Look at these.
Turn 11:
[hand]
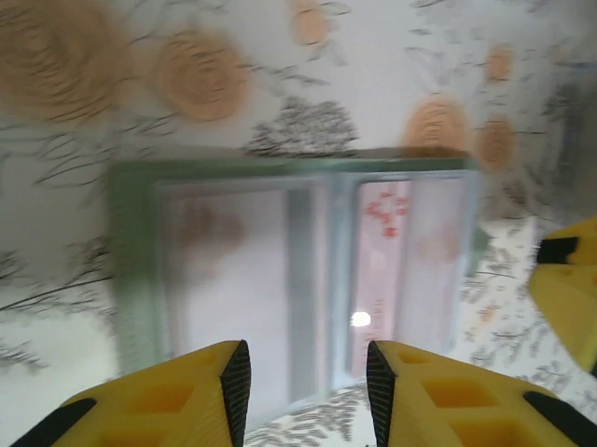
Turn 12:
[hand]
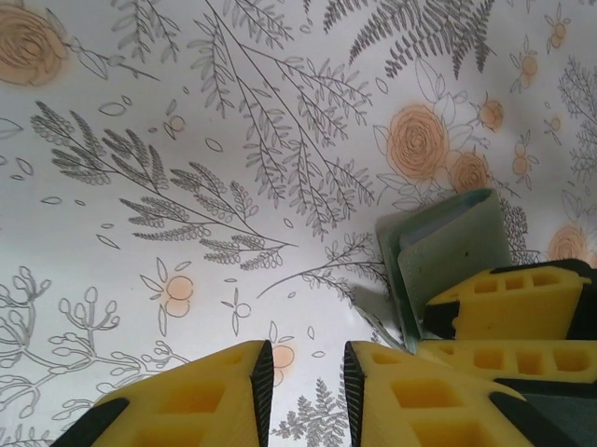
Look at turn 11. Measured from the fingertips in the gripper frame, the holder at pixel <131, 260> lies 0.056 metres left, 0.011 metres up and 0.029 metres forward.
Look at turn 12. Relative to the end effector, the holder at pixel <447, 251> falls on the right.
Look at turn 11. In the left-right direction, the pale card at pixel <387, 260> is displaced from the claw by 0.036 metres right.
